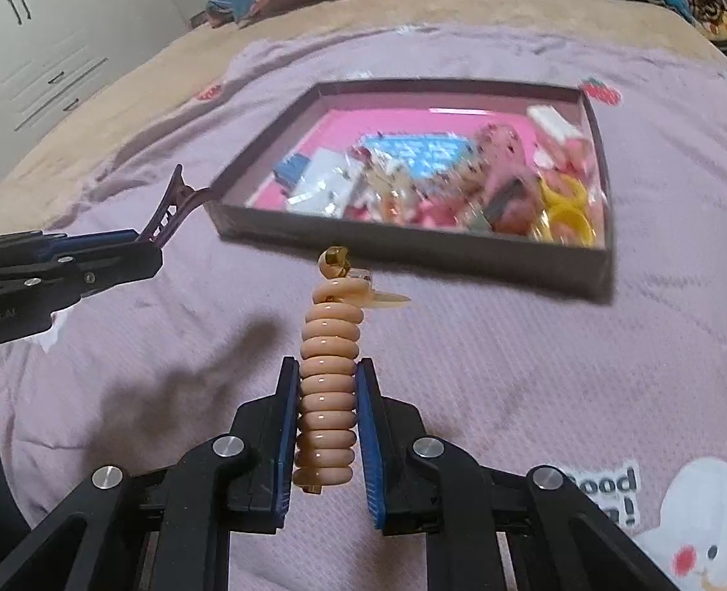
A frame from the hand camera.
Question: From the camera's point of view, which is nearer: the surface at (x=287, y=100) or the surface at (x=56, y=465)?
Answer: The surface at (x=56, y=465) is the nearer one.

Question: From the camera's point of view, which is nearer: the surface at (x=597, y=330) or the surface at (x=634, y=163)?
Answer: The surface at (x=597, y=330) is the nearer one.

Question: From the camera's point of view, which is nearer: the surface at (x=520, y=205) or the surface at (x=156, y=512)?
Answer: The surface at (x=156, y=512) is the nearer one.

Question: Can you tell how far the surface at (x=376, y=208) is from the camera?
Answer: The depth is 27.8 cm.

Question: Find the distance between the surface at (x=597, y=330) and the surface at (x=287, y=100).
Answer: Estimated: 44.9 cm.

